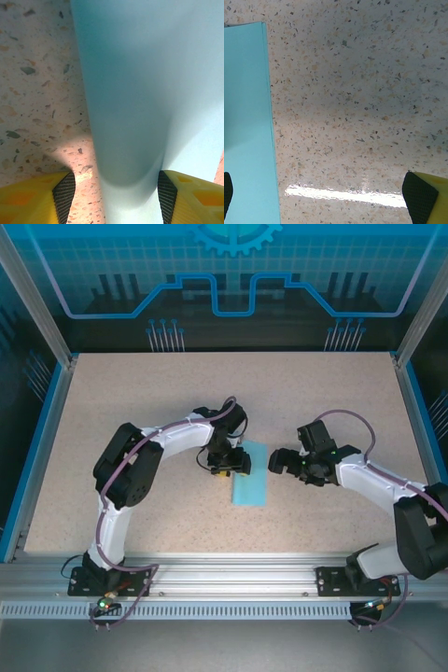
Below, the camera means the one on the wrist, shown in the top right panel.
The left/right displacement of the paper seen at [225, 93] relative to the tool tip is 8.7 cm left.
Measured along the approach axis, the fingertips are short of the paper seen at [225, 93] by 9.5 cm.
